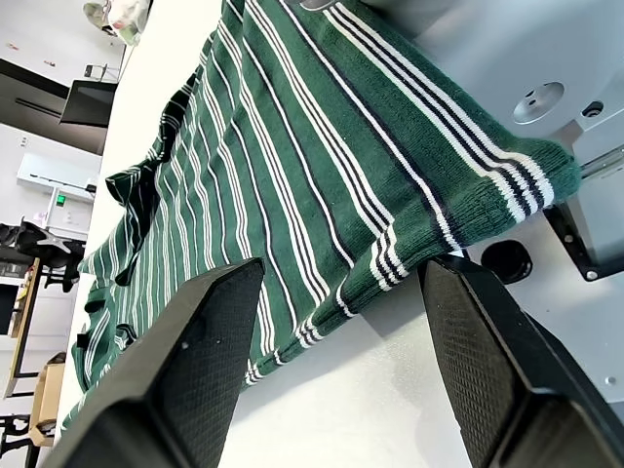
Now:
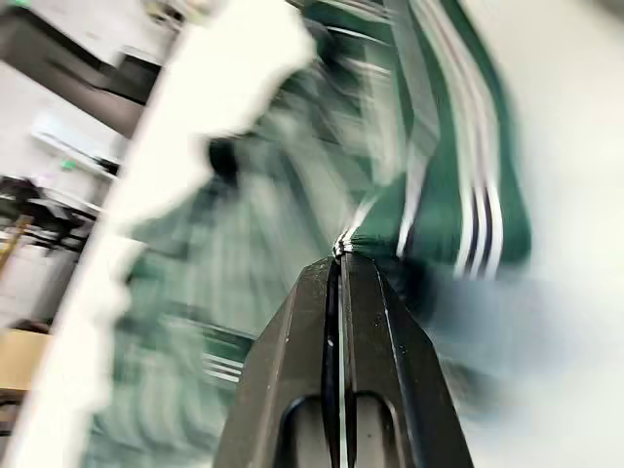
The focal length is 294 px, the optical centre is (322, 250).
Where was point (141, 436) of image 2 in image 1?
hidden
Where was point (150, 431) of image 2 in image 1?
hidden
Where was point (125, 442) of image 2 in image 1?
hidden
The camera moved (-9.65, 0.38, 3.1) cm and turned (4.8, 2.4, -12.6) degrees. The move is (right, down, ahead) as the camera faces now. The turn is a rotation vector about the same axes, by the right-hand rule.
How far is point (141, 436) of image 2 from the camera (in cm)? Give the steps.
In image 1: hidden, so can't triangulate
Depth by eye: about 21.0 cm
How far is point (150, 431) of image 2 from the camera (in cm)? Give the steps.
In image 1: hidden, so can't triangulate
Depth by eye: about 20.5 cm
